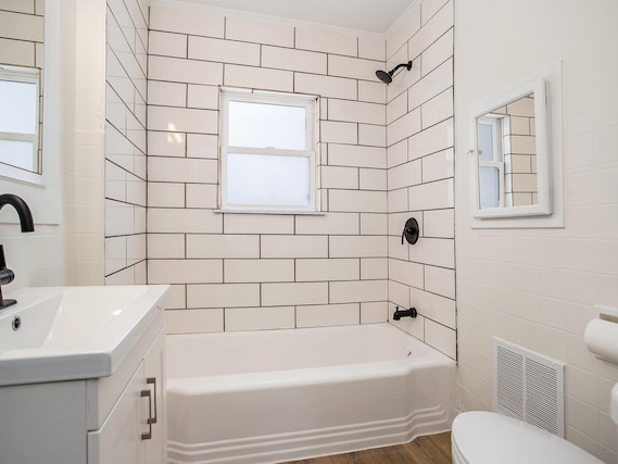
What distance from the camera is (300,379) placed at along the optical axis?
155 cm

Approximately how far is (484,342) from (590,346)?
569mm

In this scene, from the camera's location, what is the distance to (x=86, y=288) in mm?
1028

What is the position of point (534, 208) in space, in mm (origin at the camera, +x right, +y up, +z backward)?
(912, 97, -1277)

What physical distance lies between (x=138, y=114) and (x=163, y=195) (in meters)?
0.50

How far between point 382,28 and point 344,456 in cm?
278

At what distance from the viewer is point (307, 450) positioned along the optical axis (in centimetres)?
156

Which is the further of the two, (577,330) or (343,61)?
(343,61)

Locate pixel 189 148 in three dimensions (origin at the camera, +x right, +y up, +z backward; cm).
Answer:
(-80, 56, -213)

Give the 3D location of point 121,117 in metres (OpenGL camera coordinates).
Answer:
(-0.94, 0.57, -1.58)

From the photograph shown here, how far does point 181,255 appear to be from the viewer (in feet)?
6.96

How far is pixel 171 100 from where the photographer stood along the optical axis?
2095 mm

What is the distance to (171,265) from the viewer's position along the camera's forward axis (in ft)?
6.91

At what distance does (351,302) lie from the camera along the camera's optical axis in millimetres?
2374

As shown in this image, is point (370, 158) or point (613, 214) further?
point (370, 158)

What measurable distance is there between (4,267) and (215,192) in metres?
1.37

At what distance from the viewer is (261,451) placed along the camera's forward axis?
4.98 ft

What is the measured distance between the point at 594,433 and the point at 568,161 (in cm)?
97

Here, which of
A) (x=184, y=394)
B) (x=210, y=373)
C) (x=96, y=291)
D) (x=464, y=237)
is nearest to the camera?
(x=96, y=291)

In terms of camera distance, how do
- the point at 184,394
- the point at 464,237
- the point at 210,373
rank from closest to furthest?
the point at 184,394
the point at 464,237
the point at 210,373

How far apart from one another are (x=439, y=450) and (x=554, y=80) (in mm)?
1762

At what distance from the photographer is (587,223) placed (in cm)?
113

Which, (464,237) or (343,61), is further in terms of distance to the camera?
(343,61)
